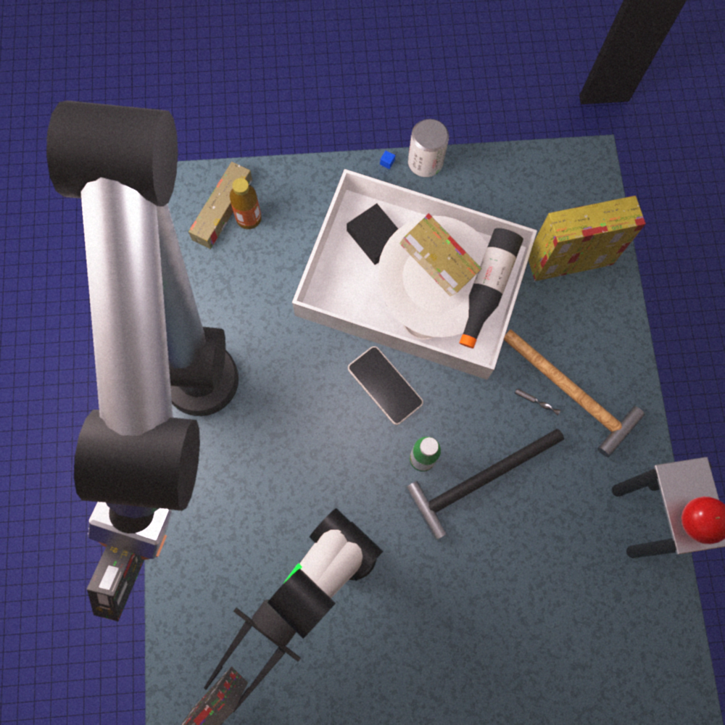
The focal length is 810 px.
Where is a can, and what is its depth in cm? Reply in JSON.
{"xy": [428, 147], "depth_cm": 160.3}
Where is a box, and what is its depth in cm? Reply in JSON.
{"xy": [440, 255], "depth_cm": 150.3}
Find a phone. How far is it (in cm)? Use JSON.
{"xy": [385, 385], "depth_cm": 157.3}
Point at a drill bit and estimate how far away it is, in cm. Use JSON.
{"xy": [534, 400], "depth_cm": 156.6}
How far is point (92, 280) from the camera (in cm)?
93.4
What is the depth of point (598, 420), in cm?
156.1
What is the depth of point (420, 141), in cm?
160.7
